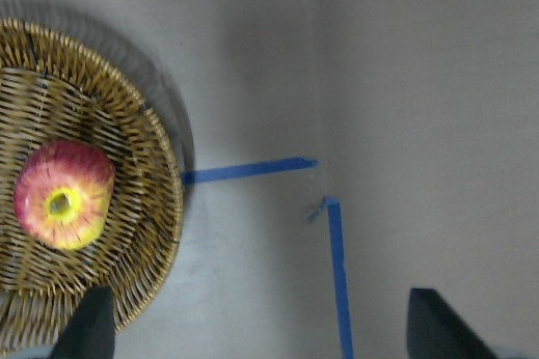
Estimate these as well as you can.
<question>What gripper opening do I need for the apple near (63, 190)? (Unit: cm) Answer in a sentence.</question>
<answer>I'd estimate 5.7 centimeters.</answer>
